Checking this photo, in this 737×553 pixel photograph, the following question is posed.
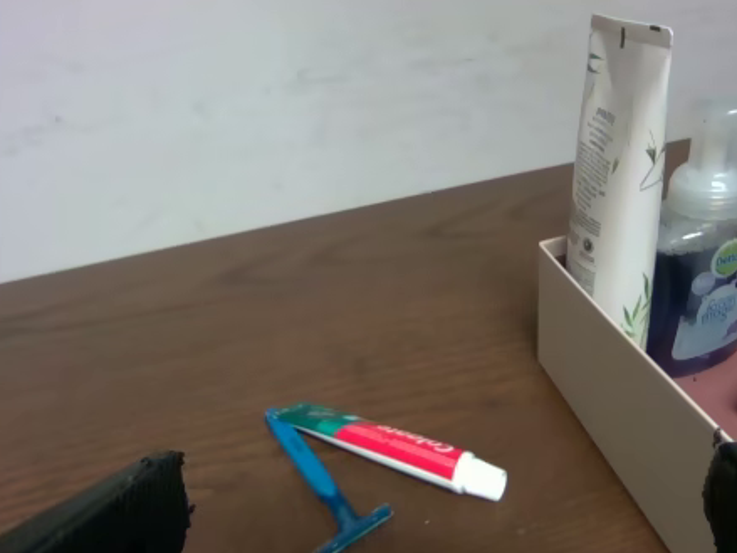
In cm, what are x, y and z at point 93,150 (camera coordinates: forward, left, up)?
(54.8, 25.7, 11.9)

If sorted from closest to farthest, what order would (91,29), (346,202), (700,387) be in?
1. (700,387)
2. (91,29)
3. (346,202)

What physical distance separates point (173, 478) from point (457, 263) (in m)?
0.412

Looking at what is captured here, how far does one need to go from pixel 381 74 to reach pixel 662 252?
14.64 inches

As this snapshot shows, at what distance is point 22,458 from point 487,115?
20.26 inches

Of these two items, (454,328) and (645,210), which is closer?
(645,210)

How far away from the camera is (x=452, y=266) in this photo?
0.485 m

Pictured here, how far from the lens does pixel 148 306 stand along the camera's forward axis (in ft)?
1.673

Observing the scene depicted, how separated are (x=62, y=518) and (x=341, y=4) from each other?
53.5cm

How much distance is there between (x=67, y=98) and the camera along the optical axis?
20.61 inches

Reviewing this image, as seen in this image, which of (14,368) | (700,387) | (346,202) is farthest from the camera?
(346,202)

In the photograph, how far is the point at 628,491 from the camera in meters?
0.260

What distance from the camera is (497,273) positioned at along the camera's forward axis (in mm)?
465

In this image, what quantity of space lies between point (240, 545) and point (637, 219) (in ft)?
0.832

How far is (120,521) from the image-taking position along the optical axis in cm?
8.1

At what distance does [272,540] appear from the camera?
282 mm

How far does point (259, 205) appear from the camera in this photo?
23.80 inches

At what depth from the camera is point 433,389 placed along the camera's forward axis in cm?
35.7

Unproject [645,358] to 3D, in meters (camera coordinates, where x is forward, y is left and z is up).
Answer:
(0.215, -0.116, -0.034)

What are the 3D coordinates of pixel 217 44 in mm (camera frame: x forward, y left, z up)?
(523, 137, 213)

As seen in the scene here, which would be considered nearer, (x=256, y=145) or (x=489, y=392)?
(x=489, y=392)

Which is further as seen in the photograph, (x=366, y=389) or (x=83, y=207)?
(x=83, y=207)

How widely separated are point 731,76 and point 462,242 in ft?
1.448
